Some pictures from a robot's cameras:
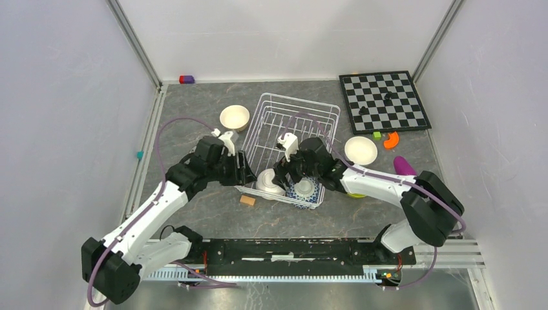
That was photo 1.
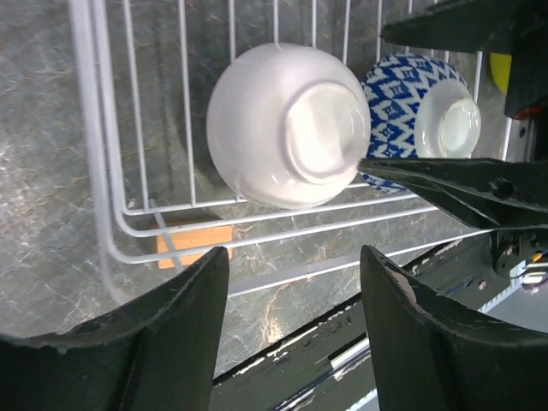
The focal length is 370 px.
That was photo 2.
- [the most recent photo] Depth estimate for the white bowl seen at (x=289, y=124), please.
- Approx. 19.9 cm
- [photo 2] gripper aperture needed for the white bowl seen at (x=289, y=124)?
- Approx. 10.2 cm
